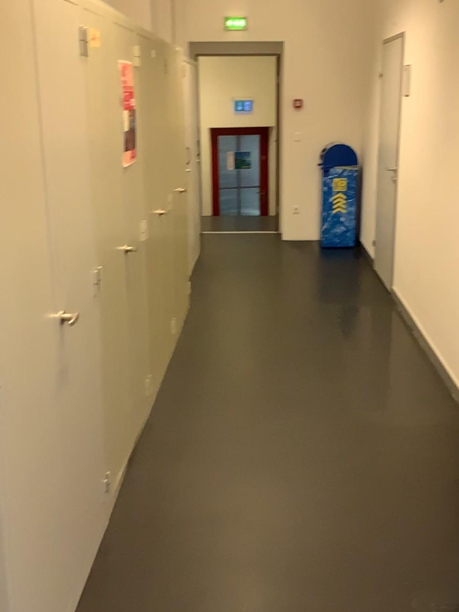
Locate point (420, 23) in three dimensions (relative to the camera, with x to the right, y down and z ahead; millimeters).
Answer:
(1222, -1808, 4713)

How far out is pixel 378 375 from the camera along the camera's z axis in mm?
4316

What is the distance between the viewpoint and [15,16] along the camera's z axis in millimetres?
1775

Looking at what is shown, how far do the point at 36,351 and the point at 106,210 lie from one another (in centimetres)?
98

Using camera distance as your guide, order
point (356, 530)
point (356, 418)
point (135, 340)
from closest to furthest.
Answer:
point (356, 530), point (135, 340), point (356, 418)

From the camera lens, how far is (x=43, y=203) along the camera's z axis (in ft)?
6.76

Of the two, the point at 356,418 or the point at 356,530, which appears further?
the point at 356,418

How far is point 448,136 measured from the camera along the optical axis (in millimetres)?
4031

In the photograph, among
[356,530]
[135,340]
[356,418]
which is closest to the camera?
[356,530]

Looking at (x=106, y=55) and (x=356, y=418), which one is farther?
(x=356, y=418)

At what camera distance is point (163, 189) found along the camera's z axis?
444cm

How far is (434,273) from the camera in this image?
4.41 metres

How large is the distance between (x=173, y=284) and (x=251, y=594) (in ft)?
9.13

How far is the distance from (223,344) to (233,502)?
6.42ft

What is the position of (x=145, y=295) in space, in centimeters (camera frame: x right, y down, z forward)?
(-43, -6, 385)

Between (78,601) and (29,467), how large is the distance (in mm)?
733

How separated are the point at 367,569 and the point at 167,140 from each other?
9.50 feet

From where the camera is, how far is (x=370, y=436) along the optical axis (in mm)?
3579

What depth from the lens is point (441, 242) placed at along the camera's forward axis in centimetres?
421

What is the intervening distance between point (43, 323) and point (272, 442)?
5.66 feet

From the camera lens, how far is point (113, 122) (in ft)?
9.75

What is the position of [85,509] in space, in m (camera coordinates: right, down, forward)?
(-0.49, 0.69, 2.59)
